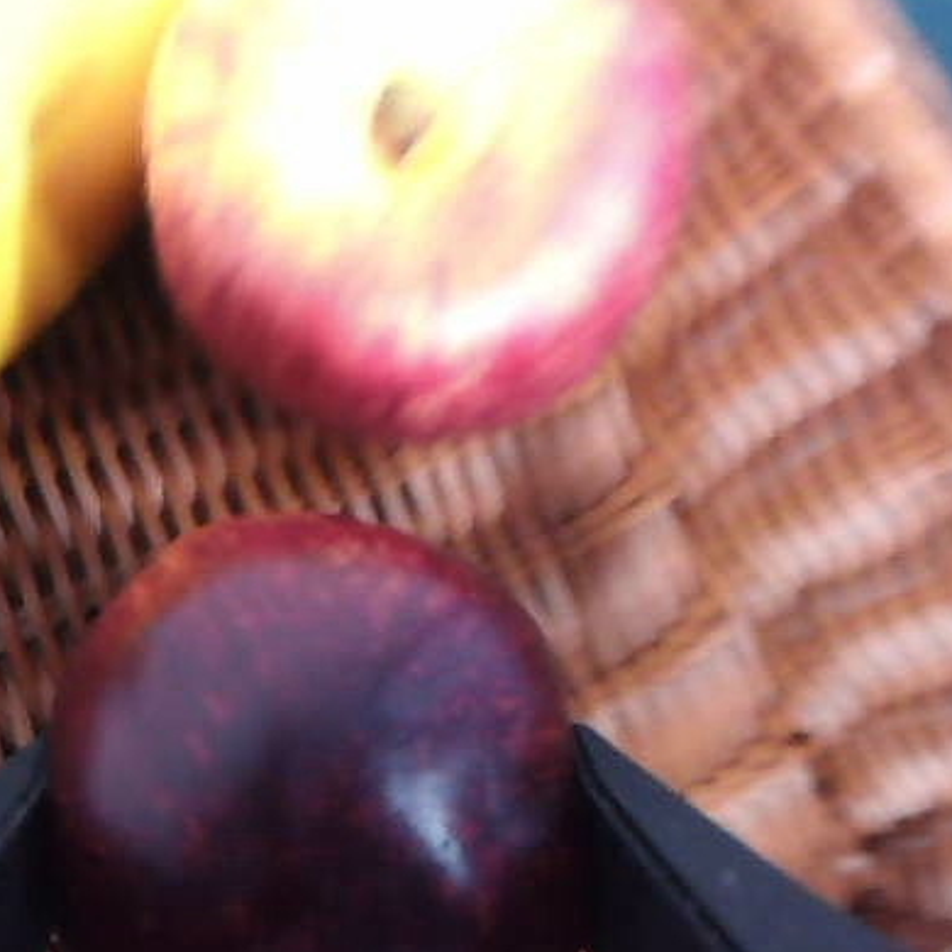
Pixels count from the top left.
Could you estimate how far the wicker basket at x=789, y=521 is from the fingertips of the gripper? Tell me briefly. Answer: Estimated at 0.083 m.
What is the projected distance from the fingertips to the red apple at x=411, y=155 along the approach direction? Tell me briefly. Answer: Roughly 0.027 m.
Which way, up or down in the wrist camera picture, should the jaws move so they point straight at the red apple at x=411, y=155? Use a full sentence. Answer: It has to go up to point at the red apple at x=411, y=155.
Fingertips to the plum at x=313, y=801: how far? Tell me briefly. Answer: roughly 0.034 m
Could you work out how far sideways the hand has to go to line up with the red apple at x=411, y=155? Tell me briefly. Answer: 0.010 m to the right, approximately.
